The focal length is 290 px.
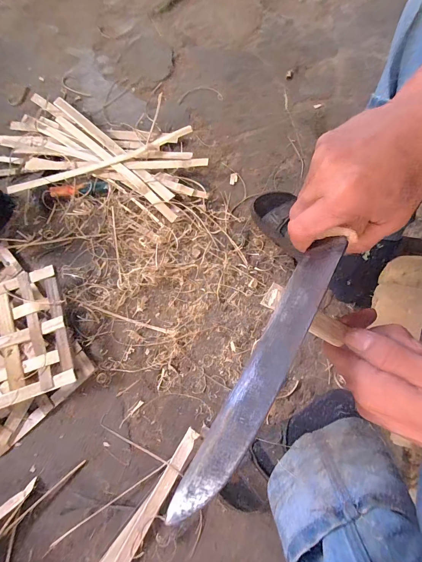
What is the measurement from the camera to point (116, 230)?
2.011ft

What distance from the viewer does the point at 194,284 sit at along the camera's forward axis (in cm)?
58.1

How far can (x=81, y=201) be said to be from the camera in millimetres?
633

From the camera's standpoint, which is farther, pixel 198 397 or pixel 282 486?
pixel 198 397

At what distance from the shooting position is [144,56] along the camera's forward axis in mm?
759

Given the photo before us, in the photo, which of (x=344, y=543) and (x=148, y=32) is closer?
(x=344, y=543)

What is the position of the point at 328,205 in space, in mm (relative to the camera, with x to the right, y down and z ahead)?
(77, -50, 189)

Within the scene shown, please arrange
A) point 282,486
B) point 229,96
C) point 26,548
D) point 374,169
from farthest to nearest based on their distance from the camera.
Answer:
1. point 229,96
2. point 26,548
3. point 282,486
4. point 374,169

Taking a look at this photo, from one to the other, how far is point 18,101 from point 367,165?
0.905 m

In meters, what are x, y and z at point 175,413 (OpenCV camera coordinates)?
(-0.064, 0.243, 0.524)

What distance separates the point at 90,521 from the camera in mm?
473

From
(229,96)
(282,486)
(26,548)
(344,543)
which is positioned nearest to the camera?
(344,543)

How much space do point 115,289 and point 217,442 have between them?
0.469 metres

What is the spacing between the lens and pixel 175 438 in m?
0.510

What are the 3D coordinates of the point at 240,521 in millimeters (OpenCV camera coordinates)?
(50, 410, 487)

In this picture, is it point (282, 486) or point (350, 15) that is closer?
point (282, 486)

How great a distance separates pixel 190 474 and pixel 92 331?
459 mm

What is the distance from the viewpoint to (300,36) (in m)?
0.772

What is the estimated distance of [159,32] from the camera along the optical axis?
31.20 inches

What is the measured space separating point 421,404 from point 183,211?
0.521 m

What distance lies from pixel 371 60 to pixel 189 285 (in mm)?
758

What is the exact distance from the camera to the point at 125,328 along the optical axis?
0.565m

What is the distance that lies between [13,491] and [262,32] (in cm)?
122.8
